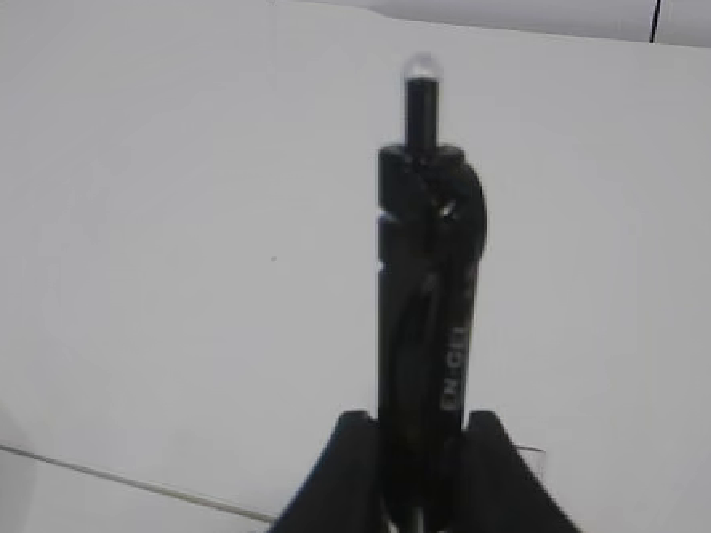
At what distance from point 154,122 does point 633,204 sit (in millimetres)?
375

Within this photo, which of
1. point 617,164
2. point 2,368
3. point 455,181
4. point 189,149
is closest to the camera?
point 455,181

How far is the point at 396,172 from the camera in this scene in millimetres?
98

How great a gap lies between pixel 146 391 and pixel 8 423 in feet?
0.21

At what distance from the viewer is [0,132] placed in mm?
644

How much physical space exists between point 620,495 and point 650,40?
0.53m

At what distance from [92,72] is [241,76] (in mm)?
135

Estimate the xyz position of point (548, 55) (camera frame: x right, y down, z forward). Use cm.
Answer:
(17.3, -19.0, 69.5)

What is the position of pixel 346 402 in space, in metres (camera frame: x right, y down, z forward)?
(-0.004, 0.066, 0.385)

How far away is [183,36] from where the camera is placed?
78.8cm

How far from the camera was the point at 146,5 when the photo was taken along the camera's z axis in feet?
2.83

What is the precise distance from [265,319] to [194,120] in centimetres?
25.9

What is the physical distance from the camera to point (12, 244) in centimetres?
51.8

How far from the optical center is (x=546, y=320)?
0.42 metres

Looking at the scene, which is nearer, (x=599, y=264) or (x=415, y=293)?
(x=415, y=293)

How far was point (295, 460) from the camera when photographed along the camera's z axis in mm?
360

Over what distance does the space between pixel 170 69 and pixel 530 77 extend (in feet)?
1.05

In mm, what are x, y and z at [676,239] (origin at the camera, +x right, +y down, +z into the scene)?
(196, -17, 468)

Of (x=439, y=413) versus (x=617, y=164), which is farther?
(x=617, y=164)

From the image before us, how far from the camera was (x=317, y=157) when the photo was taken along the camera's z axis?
58.0 cm

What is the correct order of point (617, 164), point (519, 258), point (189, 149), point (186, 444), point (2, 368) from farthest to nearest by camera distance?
point (189, 149) → point (617, 164) → point (519, 258) → point (2, 368) → point (186, 444)

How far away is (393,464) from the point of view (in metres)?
0.11
